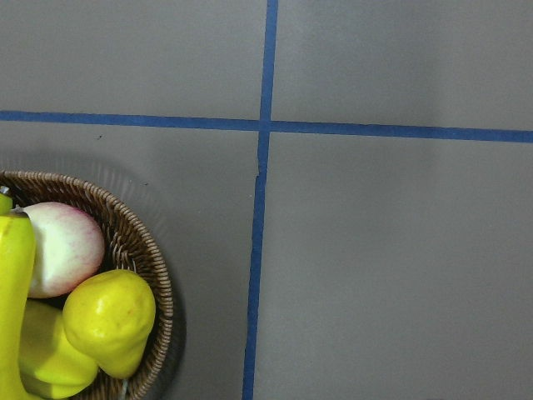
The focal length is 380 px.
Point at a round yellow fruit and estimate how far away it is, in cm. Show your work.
Location: (108, 320)
Edge pixels: (76, 287), (146, 343)
Size in the image = √((146 - 76)² + (343 - 287)²) = 90 px
Real size ≈ 7.1 cm
Depth = focal length × real size / size in the image = 380 × 7.1 / 90 = 30.0 cm
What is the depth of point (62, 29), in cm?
37.3
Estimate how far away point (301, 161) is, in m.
0.35
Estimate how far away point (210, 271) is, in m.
0.36
